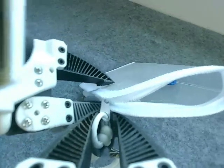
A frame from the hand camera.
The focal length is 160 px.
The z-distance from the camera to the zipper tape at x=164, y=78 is 11.2cm.
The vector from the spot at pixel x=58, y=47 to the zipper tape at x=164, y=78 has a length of 9.9cm.
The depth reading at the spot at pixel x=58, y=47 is 14.6cm.
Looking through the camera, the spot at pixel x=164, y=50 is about 38.1cm away.
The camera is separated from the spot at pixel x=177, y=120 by 28.6cm.
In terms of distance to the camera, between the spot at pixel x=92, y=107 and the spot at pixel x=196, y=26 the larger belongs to the spot at pixel x=196, y=26.
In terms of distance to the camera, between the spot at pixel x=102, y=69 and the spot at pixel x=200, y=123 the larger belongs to the spot at pixel x=102, y=69.
